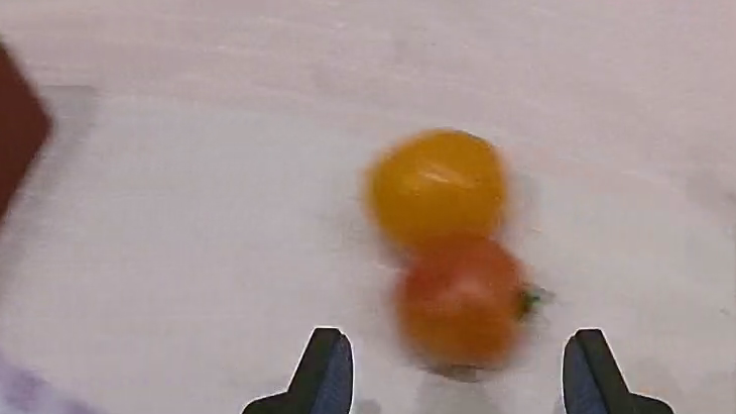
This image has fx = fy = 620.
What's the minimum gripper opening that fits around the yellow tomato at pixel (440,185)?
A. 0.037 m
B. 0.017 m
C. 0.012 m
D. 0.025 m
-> A. 0.037 m
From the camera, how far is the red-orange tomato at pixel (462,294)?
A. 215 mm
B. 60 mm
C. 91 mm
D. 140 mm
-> D. 140 mm
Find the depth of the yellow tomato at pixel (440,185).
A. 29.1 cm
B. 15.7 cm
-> B. 15.7 cm
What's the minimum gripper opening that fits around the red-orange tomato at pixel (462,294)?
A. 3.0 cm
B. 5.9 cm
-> A. 3.0 cm
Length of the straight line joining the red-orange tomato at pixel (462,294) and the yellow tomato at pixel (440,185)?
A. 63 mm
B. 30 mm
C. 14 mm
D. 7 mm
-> B. 30 mm
